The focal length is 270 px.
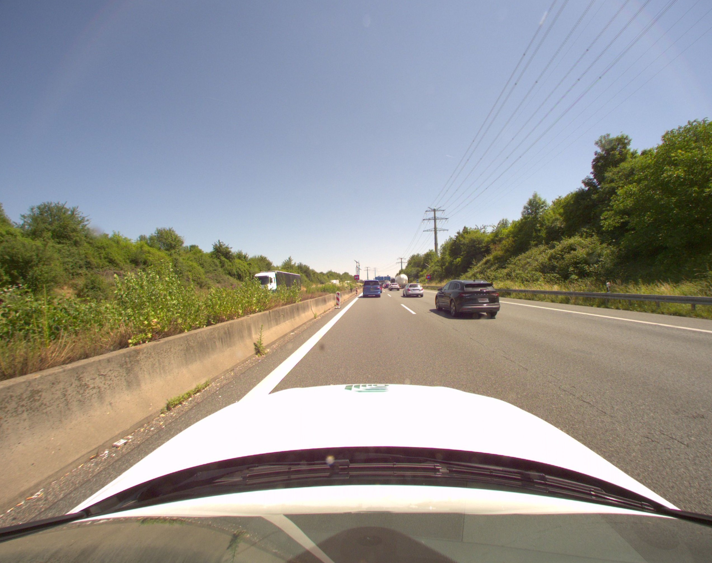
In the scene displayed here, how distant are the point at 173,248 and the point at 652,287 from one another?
51.9 metres

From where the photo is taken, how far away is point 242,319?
230 inches

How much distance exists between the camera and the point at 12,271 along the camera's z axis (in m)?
19.1

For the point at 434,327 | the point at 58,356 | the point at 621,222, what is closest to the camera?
the point at 58,356

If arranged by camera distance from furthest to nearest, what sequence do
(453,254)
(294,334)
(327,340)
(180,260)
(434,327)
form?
1. (453,254)
2. (180,260)
3. (434,327)
4. (294,334)
5. (327,340)

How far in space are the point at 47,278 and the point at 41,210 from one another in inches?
458

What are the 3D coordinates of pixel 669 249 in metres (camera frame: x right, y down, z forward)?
(18.67, -1.86, 15.62)

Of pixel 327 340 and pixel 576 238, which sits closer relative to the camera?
pixel 327 340

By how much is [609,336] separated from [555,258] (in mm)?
22559

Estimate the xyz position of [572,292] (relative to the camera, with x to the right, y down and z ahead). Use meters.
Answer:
(14.03, 0.72, 17.15)

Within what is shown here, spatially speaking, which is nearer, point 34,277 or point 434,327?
point 434,327

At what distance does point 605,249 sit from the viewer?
2011cm

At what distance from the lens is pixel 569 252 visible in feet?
78.3

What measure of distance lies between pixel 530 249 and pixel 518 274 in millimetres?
5496

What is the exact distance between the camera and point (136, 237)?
41685 millimetres

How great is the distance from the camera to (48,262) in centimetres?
2117

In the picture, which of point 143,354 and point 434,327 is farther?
point 434,327

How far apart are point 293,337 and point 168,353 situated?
4259mm

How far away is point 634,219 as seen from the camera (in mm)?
18008

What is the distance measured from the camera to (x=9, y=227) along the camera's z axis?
22.9 meters

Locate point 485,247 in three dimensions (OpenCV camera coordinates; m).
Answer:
(25.11, -6.53, 52.01)

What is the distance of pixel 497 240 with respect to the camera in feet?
162

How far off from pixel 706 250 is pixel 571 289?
6.55 m
